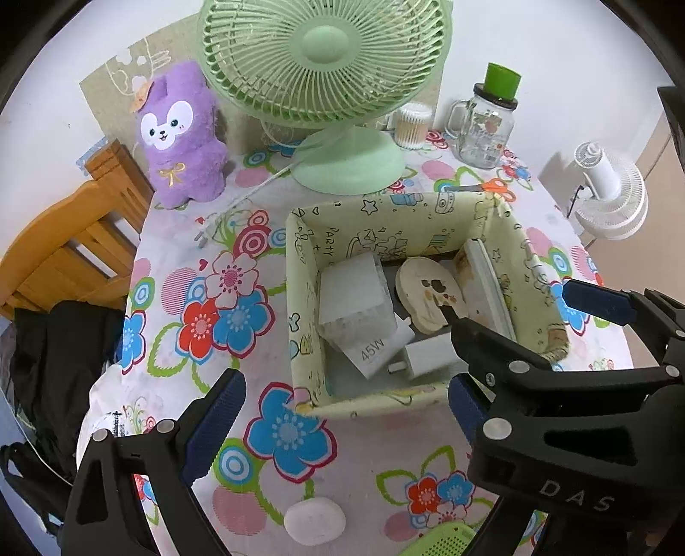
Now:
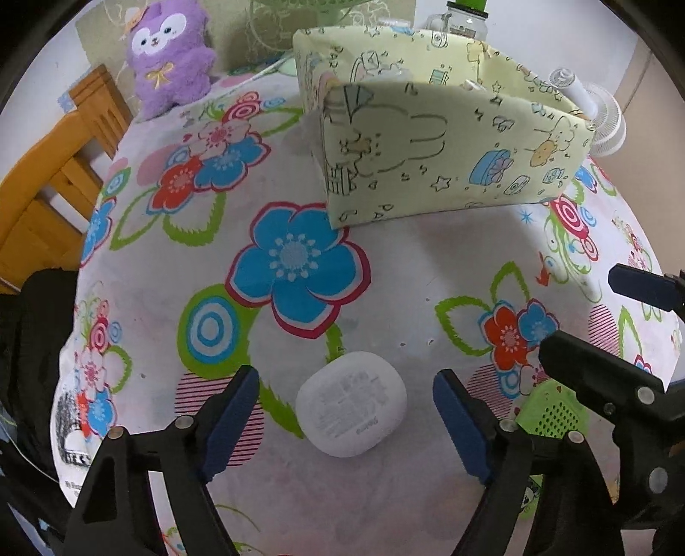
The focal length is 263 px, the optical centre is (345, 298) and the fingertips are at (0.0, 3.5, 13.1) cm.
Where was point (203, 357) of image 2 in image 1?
[231, 479]
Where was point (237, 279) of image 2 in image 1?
[251, 439]
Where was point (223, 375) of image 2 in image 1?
[243, 490]
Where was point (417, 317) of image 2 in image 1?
[363, 480]
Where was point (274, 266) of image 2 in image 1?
[275, 436]
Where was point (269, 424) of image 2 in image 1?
[269, 520]
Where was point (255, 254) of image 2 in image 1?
[262, 425]
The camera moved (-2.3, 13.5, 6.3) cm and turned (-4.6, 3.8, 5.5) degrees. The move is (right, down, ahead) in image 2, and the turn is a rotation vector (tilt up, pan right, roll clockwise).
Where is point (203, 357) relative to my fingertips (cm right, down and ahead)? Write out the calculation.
In image 1: (231, 479)
Lens distortion: too large to triangulate
Depth ≈ 13.6 cm
Right of the camera ≈ -8.3 cm
Down from the camera ≈ 3.5 cm
Offset = (right, down, depth) - fingertips = (-8.3, 3.5, 13.6) - (0.0, 3.5, 13.1) = (-8.3, 0.0, 0.5) cm
Is that point where the fingertips would close? no
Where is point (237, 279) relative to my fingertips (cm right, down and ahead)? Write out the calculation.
In image 1: (251, 439)
Lens distortion: too large to triangulate
Depth ≈ 15.2 cm
Right of the camera ≈ -6.6 cm
Down from the camera ≈ -1.2 cm
Offset = (right, down, depth) - fingertips = (-6.6, -1.2, 15.2) - (0.0, 3.5, 13.1) = (-6.6, -4.7, 2.1) cm
Is that point where the fingertips would close? no
